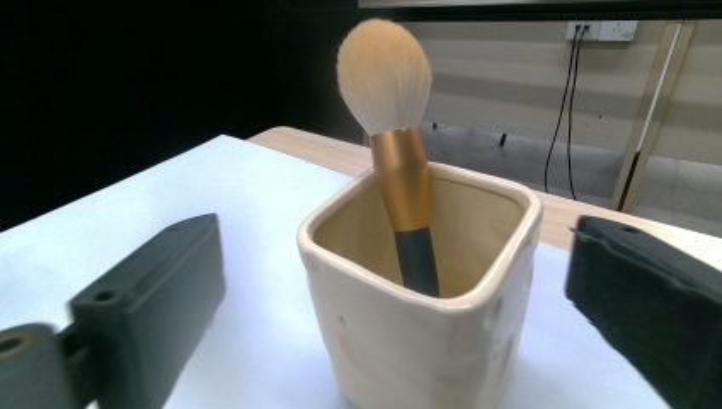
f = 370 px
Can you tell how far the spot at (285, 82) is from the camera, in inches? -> 50.0 inches from the camera.
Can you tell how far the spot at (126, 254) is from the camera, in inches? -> 13.3 inches from the camera.
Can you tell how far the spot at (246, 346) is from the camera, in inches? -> 9.3 inches from the camera.
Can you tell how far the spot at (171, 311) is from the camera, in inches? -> 2.7 inches from the camera.
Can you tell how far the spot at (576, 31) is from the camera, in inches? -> 42.9 inches from the camera.
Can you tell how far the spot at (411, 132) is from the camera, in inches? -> 6.4 inches from the camera.
